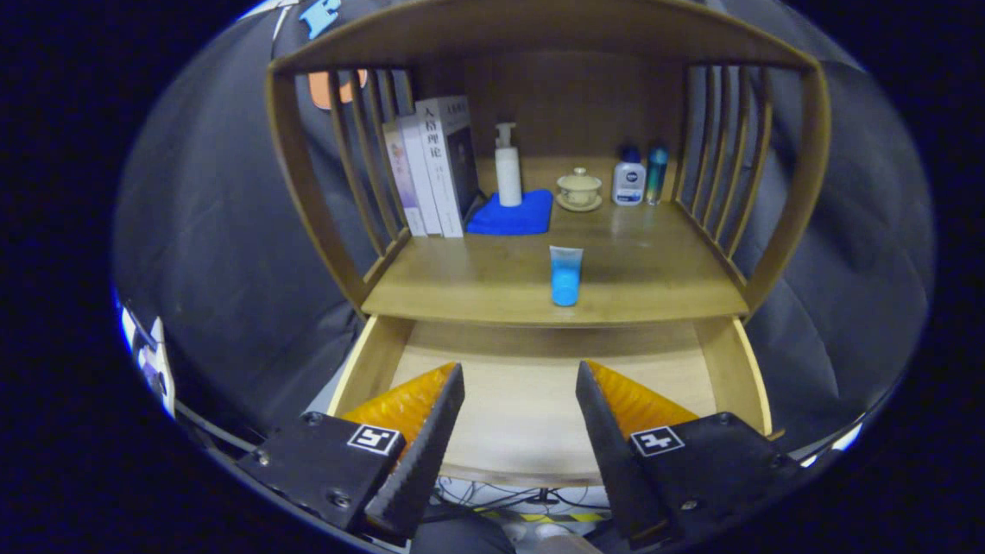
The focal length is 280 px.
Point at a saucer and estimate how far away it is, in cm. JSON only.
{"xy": [589, 207], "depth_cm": 51.4}
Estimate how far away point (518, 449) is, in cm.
26.5
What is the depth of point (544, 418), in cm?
30.6
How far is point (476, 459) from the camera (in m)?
0.25
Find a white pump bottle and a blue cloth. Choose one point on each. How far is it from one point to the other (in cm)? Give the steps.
White pump bottle: pixel (508, 168), depth: about 51.2 cm
Blue cloth: pixel (513, 214), depth: about 50.8 cm
Gap across the image: about 10.6 cm
Depth gap = 51.2 - 50.8 = 0.4 cm
Straight-line distance = sqrt(gap across the image^2 + depth gap^2) = sqrt(10.6^2 + 0.4^2) = 10.6 cm
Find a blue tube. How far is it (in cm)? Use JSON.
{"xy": [565, 276], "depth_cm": 33.0}
